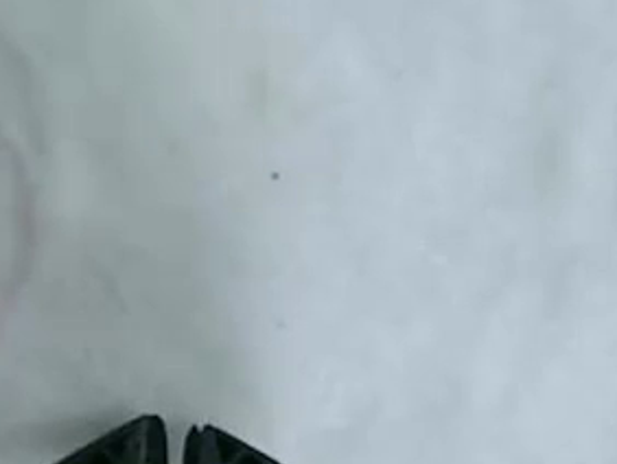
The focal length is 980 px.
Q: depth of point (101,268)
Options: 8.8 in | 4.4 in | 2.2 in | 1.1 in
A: 4.4 in
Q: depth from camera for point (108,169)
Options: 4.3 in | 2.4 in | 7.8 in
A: 4.3 in
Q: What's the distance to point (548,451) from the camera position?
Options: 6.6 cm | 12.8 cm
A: 12.8 cm
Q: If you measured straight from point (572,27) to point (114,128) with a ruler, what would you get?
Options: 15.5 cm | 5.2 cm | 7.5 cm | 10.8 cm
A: 5.2 cm
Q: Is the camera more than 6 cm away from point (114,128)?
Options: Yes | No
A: Yes
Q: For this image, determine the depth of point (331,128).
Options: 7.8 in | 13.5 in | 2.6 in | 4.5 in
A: 4.5 in
